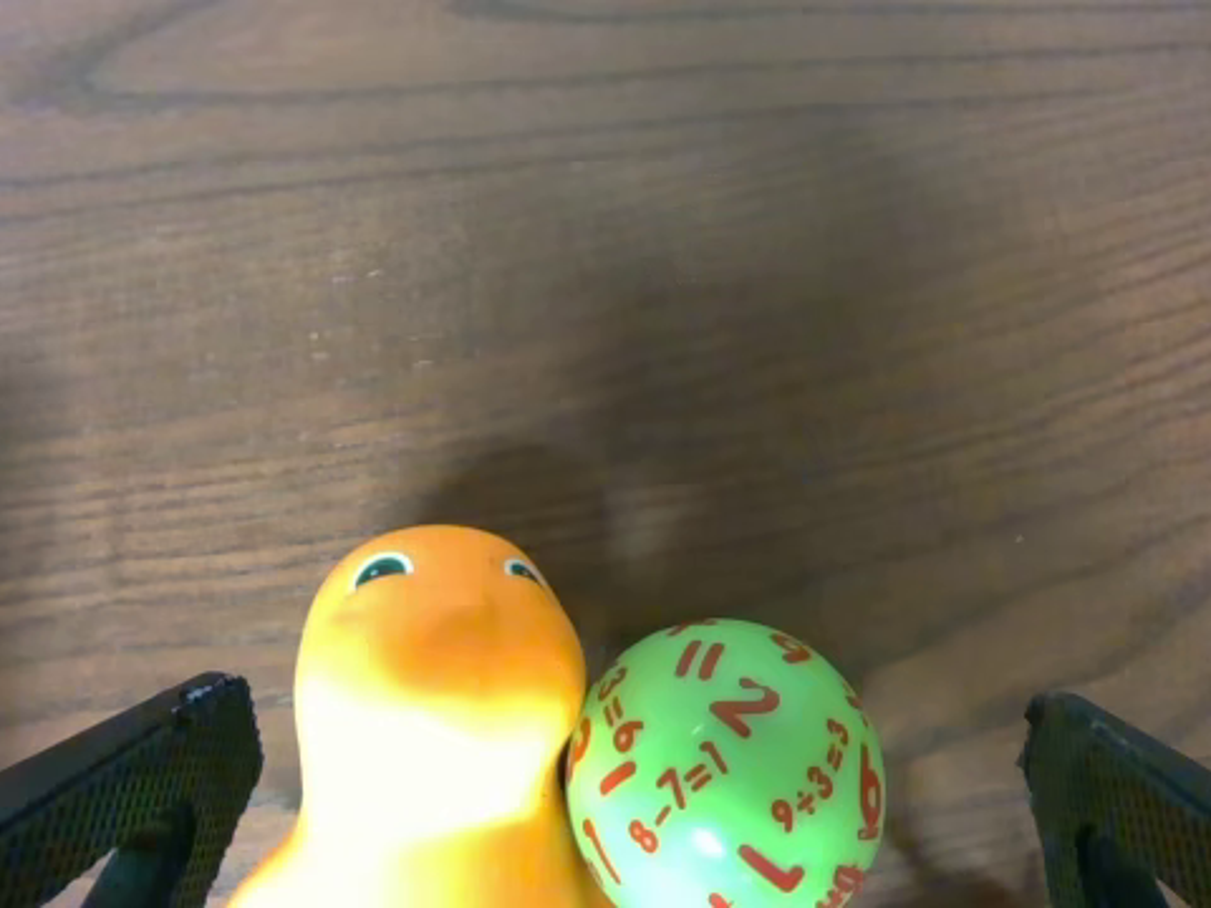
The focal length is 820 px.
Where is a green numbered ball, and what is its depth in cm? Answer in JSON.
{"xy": [727, 795], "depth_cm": 14.4}
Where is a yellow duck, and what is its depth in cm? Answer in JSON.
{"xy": [442, 659], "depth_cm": 15.2}
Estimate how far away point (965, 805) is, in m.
0.203
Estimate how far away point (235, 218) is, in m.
0.246
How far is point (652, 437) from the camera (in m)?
0.228
